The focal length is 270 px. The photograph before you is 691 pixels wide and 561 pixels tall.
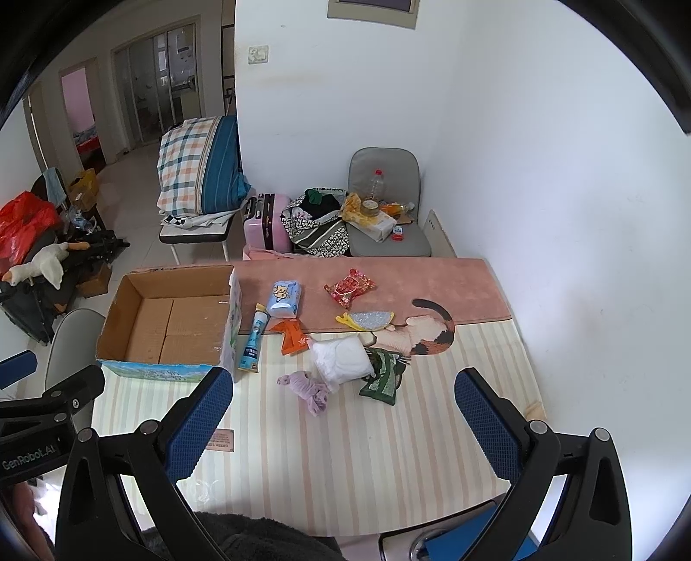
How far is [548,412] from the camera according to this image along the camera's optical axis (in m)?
0.47

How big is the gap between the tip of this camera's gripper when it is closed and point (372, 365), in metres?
0.42

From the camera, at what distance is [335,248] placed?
4.017 ft

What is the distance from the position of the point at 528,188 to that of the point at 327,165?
0.96 meters

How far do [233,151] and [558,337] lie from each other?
4.935 ft

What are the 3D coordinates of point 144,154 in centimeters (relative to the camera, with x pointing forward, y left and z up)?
(268.6, 291.4, 202.0)

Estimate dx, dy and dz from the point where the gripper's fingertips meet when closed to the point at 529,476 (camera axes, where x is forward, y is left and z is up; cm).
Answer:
(-8.5, -4.8, -1.2)

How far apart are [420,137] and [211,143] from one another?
1.04m

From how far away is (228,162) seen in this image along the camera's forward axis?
1120mm

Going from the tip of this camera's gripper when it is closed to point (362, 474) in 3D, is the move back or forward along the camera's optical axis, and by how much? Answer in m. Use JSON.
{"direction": "forward", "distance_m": 0.283}

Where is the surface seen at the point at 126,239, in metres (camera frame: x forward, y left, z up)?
(1.666, 1.844, 0.443)

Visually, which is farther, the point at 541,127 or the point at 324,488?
the point at 541,127

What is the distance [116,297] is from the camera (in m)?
0.48

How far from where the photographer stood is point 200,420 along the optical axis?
76 mm

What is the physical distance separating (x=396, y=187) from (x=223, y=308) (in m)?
1.02

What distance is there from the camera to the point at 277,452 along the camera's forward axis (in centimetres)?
42.4

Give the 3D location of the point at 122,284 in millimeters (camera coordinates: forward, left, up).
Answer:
(509, 567, 20)

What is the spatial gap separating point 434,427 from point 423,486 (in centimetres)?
13.1

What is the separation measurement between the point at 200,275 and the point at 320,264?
318mm

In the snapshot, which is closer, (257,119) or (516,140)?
(516,140)

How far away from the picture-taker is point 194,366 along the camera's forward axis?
1.355 feet

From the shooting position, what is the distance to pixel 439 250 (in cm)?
112.5

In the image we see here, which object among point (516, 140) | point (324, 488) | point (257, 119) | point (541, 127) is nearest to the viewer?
point (324, 488)

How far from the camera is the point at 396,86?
0.91 m

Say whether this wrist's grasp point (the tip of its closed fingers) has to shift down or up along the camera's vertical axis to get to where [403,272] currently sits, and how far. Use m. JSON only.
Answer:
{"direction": "up", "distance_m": 0.090}

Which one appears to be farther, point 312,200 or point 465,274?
point 312,200

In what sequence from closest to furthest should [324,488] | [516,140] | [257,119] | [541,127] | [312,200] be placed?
[324,488] → [541,127] → [516,140] → [257,119] → [312,200]
